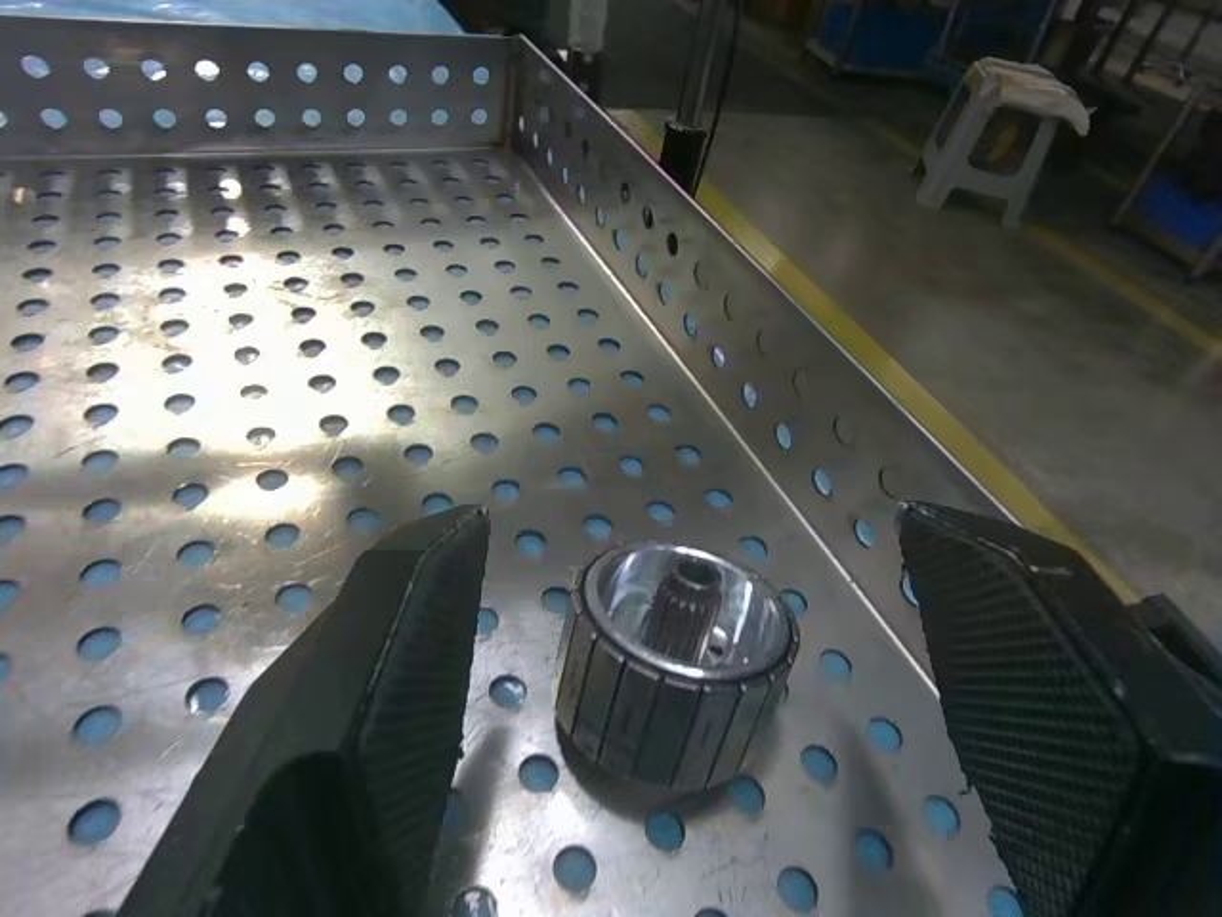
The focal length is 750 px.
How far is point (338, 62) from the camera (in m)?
0.245
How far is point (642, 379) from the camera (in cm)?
20.0
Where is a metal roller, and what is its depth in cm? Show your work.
Position in the image: (680, 640)
Edge pixels: (643, 780), (703, 553)
Size in pixels = √((703 - 643)² + (780 - 553)²) = 235 px
Physical size ≈ 3.7 cm
Depth = focal length × physical size / size in pixels = 750 × 3.7 / 235 = 11.8 cm
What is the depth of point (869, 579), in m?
0.156
